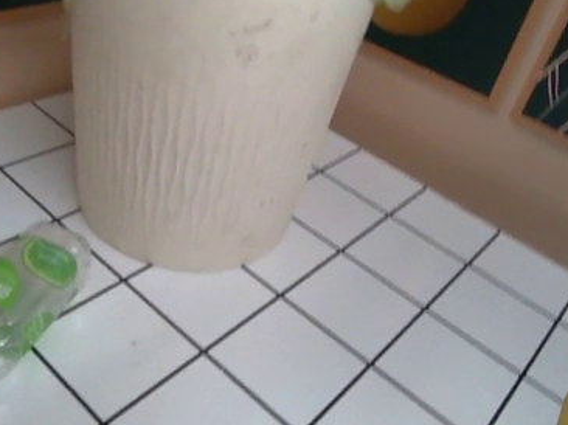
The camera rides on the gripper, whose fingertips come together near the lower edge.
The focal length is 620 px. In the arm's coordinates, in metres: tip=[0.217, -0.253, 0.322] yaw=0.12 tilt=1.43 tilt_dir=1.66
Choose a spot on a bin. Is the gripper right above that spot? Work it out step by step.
Bin: pixel (202, 129)
Spot straight below the gripper: below the image
Gap right in the image ≈ -0.009 m
Gap up in the image ≈ 0.335 m
Image right, in the arm's axes = (cos(yaw), sin(yaw)) = (cos(0.12), sin(0.12)) = (0.993, 0.120)
Image up, in the arm's axes = (-sin(yaw), cos(yaw)) = (-0.120, 0.993)
Move = gap right · image right + gap up · image up = -0.009 · (0.993, 0.120) + 0.335 · (-0.120, 0.993) = (-0.049, 0.332) m
New position = tip + move = (0.217, -0.253) + (-0.049, 0.332) = (0.168, 0.079) m
Length of the move = √((-0.049)² + 0.332²) = 0.336 m
Lined up (within 0.02 m)? 0.336 ≥ 0.02, so no
